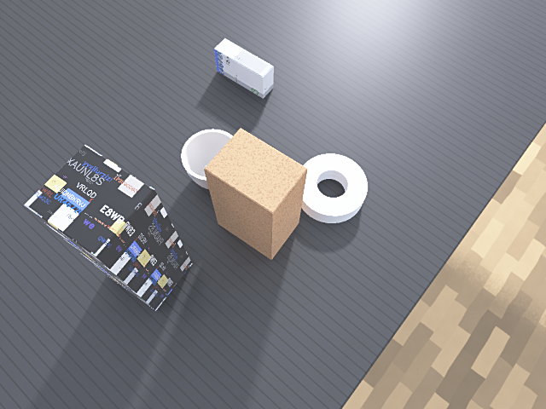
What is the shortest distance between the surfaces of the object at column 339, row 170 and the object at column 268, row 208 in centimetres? 1.4
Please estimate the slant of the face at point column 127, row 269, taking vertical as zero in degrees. 0
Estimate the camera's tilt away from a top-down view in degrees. 25
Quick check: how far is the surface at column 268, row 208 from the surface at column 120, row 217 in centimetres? 10.8
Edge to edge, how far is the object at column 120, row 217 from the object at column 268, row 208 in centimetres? 4.8
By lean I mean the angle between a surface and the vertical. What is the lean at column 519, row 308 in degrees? 90
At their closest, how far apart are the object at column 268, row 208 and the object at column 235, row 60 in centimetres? 12.1
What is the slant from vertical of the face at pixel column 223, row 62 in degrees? 0
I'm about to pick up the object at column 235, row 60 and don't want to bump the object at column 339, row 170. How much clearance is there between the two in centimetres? 10.6
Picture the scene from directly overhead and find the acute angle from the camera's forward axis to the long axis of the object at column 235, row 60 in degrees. 55
